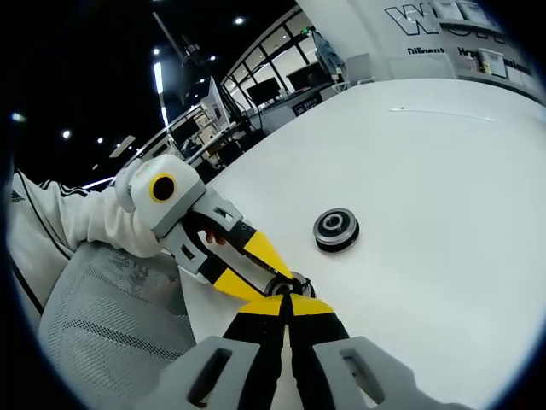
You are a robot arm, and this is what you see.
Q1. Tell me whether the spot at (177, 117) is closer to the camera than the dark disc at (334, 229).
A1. no

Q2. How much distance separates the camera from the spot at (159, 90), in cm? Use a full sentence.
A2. The camera sees the spot at (159, 90) at a depth of 239.4 centimetres.

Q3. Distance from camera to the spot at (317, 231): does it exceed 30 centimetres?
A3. no

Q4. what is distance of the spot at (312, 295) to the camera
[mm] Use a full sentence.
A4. The spot at (312, 295) lies at roughly 132 millimetres from the camera.

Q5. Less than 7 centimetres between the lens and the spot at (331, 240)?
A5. no

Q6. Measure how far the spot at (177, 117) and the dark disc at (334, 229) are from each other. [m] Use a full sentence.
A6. distance from the spot at (177, 117) to the dark disc at (334, 229) is roughly 6.304 metres

